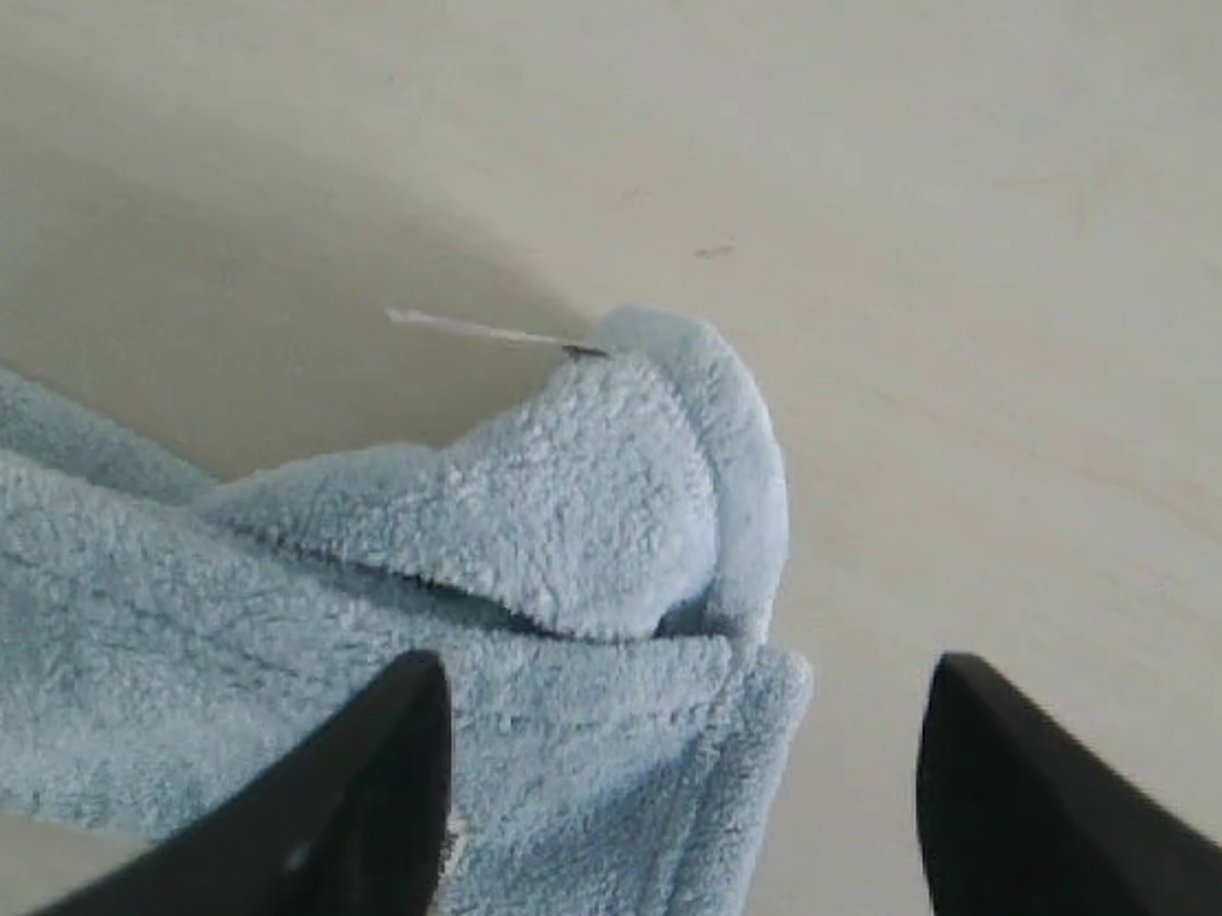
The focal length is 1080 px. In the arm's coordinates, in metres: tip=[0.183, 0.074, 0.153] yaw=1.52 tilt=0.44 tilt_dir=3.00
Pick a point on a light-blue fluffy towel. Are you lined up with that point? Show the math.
Light-blue fluffy towel: pixel (527, 619)
Going straight down, the gripper lands at: (661, 629)
Offset right in the image: about -0.029 m
Offset up in the image: about 0.003 m
Image right, in the arm's axes = (cos(yaw), sin(yaw)) = (cos(1.52), sin(1.52)) = (0.051, 0.999)
Image up, in the arm's axes = (-sin(yaw), cos(yaw)) = (-0.999, 0.051)
Move = offset right * image right + offset up * image up = -0.029 * (0.051, 0.999) + 0.003 * (-0.999, 0.051) = (-0.004, -0.029) m
Goal = tip + move = (0.183, 0.074) + (-0.004, -0.029) = (0.179, 0.045) m
Distance to move = sqrt((-0.004)^2 + (-0.029)^2) = 0.029 m
Lined up (within 0.02 m)? 0.029 >= 0.02, so no
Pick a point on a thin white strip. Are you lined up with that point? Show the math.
Thin white strip: pixel (472, 329)
Going straight down, the gripper lands at: (661, 629)
Offset right in the image: about -0.048 m
Offset up in the image: about 0.071 m
Image right, in the arm's axes = (cos(yaw), sin(yaw)) = (cos(1.52), sin(1.52)) = (0.051, 0.999)
Image up, in the arm's axes = (-sin(yaw), cos(yaw)) = (-0.999, 0.051)
Move = offset right * image right + offset up * image up = -0.048 * (0.051, 0.999) + 0.071 * (-0.999, 0.051) = (-0.073, -0.044) m
Goal = tip + move = (0.183, 0.074) + (-0.073, -0.044) = (0.110, 0.030) m
Distance to move = sqrt((-0.073)^2 + (-0.044)^2) = 0.085 m
Lined up (within 0.02 m)? 0.085 >= 0.02, so no
